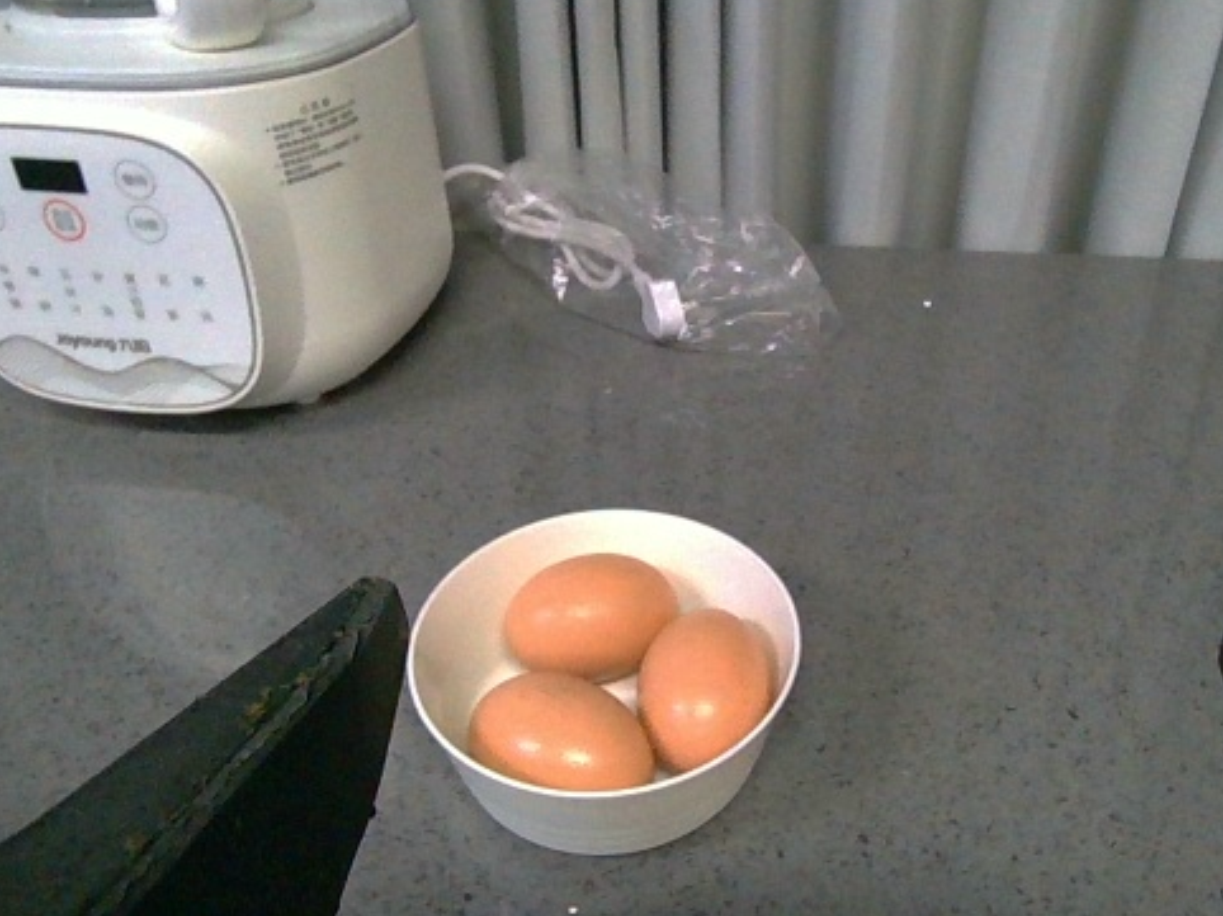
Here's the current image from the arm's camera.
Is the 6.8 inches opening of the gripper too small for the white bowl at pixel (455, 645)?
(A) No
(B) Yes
A
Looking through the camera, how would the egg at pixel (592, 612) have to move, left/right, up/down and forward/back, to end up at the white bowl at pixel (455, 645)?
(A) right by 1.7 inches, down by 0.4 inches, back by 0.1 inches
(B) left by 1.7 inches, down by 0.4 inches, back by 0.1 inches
B
